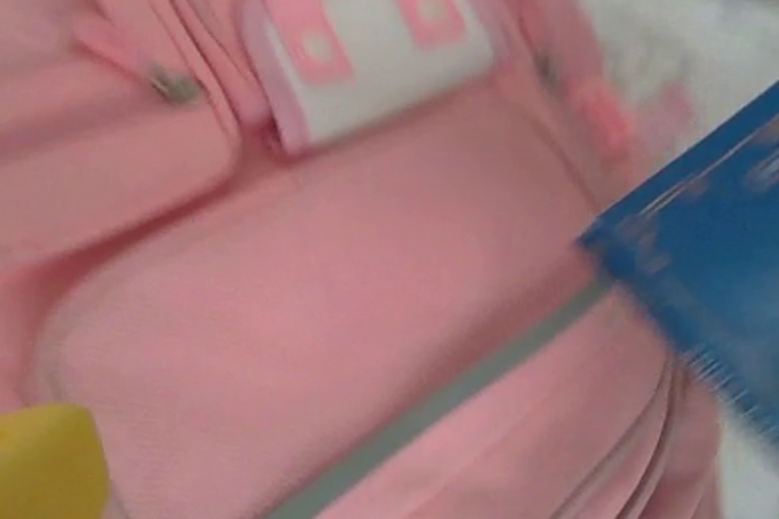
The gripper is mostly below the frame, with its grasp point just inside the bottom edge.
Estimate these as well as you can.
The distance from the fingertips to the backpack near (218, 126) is 200 millimeters.
